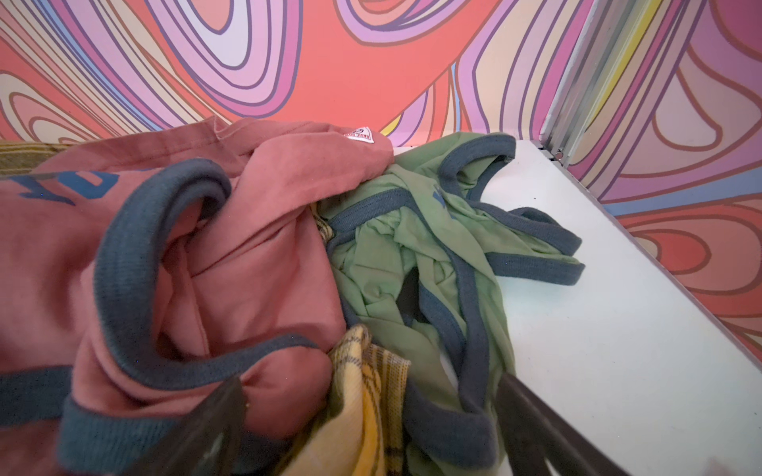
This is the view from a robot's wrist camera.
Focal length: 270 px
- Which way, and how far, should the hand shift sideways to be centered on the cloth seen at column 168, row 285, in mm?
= left: 82
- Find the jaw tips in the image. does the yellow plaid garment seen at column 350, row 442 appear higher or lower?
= lower
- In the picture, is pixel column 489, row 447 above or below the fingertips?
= below
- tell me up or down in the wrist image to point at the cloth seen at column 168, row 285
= up
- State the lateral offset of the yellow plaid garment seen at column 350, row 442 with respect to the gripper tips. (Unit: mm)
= left: 4
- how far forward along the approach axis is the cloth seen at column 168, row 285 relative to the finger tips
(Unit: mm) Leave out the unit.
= 31
